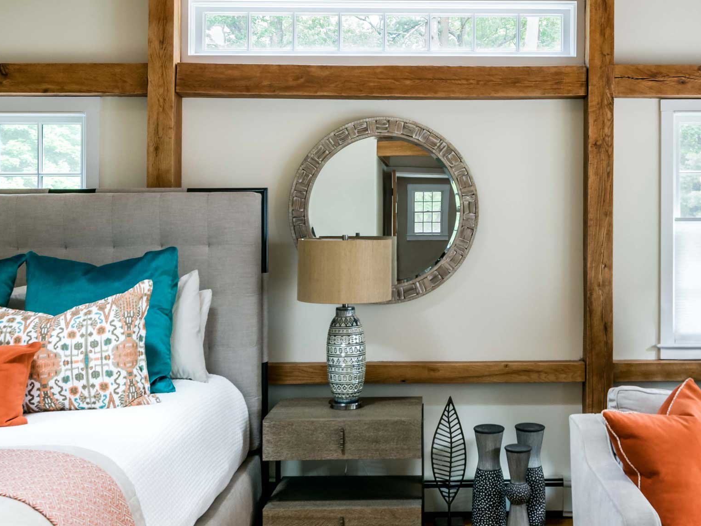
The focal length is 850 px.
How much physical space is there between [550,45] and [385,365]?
1.80 m

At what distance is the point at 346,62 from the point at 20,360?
6.85ft

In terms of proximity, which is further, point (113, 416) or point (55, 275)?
point (55, 275)

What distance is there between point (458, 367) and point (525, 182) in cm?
97

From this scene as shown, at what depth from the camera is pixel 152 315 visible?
355 cm

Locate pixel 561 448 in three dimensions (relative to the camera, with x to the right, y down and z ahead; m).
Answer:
(1.05, 0.91, 4.24)

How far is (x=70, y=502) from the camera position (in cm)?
210

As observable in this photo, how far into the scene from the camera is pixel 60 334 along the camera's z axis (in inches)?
124

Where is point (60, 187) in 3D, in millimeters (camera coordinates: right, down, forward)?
(-1443, -385, 4277)

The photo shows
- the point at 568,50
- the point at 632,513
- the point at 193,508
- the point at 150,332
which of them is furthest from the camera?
the point at 568,50

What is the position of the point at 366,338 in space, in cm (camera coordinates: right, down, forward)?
(9, 36, 424)

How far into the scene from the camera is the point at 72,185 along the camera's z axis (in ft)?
14.1

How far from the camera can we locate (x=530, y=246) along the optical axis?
4.19m

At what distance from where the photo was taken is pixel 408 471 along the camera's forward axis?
423 cm

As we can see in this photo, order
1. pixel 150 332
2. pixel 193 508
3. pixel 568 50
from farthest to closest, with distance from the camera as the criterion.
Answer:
pixel 568 50, pixel 150 332, pixel 193 508

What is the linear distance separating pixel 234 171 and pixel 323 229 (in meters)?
0.53

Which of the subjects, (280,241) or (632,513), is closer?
(632,513)

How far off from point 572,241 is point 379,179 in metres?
1.01

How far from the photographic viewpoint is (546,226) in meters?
4.18

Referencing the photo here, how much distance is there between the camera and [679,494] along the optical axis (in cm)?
253

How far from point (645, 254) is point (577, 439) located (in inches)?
58.6

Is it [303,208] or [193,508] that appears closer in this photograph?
[193,508]

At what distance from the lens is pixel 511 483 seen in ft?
12.5
